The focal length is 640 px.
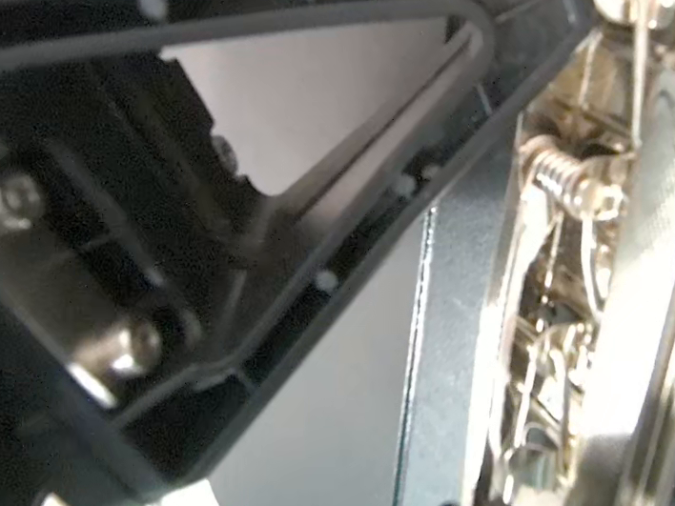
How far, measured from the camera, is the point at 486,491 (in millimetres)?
120

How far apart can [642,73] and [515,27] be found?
17mm

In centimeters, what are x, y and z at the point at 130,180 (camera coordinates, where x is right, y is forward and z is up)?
(-2.5, 8.8, 0.9)

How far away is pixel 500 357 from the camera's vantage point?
0.354 ft

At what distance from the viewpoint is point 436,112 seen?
3.14 inches

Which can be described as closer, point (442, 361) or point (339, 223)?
point (339, 223)

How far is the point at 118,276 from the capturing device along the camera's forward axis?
0.291 ft

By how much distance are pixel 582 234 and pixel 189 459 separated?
0.196 ft

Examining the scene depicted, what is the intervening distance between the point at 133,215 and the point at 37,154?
0.51 inches

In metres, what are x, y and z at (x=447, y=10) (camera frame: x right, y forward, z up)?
(0.013, 0.072, 0.027)

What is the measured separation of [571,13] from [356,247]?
1.58 inches

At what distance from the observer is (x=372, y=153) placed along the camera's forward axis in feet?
0.285

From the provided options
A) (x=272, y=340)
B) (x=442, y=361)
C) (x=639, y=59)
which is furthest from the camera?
(x=442, y=361)

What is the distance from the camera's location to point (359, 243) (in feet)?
0.289

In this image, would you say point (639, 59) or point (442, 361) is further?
point (442, 361)

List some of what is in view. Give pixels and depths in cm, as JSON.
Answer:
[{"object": "stiff clip", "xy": [663, 198], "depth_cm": 7.3}]

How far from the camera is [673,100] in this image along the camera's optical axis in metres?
0.069

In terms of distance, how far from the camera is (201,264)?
0.097 metres
